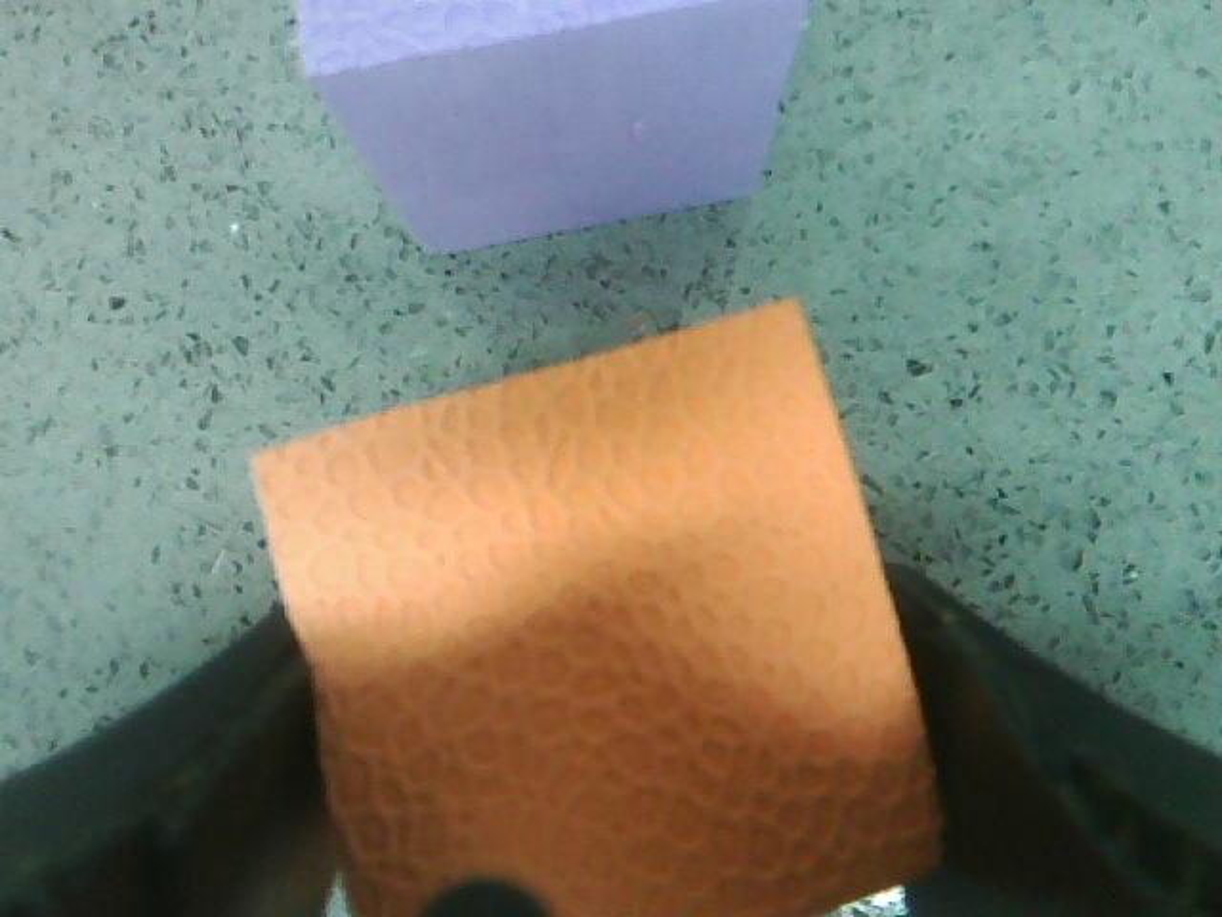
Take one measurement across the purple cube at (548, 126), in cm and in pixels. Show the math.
True size ≈ 6.2 cm
Opposite edges: (344, 126), (774, 126)
Size in pixels = 774 − 344 = 430 px
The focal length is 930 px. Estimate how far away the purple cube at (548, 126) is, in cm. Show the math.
Distance = focal length × true size ÷ size in pixels = 930 × 6.2 ÷ 430 = 13.4 cm
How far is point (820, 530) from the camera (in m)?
0.09
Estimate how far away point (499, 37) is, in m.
0.11
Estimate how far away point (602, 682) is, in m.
0.09
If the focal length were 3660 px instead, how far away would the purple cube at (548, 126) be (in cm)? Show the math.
Distance = focal length × true size ÷ size in pixels = 3660 × 6.2 ÷ 430 = 52.8 cm
